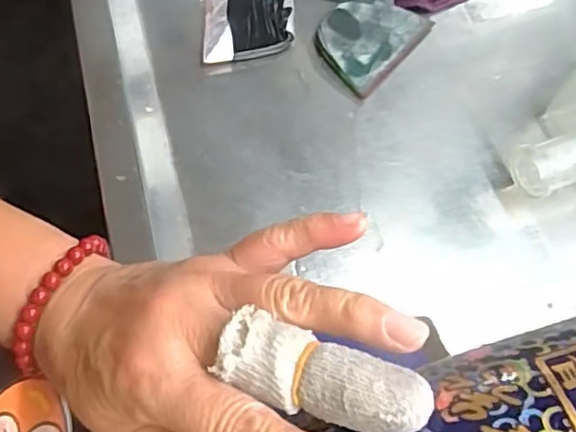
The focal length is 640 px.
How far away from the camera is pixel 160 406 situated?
0.210 meters

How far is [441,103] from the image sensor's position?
422 mm

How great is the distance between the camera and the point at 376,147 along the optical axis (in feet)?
1.298

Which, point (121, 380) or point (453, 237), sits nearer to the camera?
point (121, 380)

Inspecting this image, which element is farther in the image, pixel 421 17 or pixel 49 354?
pixel 421 17

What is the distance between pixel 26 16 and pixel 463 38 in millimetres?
930

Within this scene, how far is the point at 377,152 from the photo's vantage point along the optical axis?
39.4cm

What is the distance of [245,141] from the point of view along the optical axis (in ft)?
1.277

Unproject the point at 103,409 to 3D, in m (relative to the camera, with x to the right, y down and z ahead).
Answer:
(-0.066, 0.069, 0.227)

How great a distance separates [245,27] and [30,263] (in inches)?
9.07

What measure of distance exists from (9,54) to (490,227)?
1017mm

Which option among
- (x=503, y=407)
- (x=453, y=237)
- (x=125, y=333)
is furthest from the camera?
(x=453, y=237)

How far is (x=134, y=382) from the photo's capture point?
0.214 metres

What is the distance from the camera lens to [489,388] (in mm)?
208

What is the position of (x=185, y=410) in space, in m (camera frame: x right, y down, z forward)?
(-0.033, 0.063, 0.207)

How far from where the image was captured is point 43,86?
3.687ft

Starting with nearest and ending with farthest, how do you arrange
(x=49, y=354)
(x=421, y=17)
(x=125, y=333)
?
1. (x=125, y=333)
2. (x=49, y=354)
3. (x=421, y=17)

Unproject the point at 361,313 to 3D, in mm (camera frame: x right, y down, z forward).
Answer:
(24, 33, 219)

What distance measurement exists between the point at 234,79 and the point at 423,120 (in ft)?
0.404

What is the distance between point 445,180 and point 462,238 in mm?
39

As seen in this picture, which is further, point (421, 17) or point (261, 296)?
point (421, 17)

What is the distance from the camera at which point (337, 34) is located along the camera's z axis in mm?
426
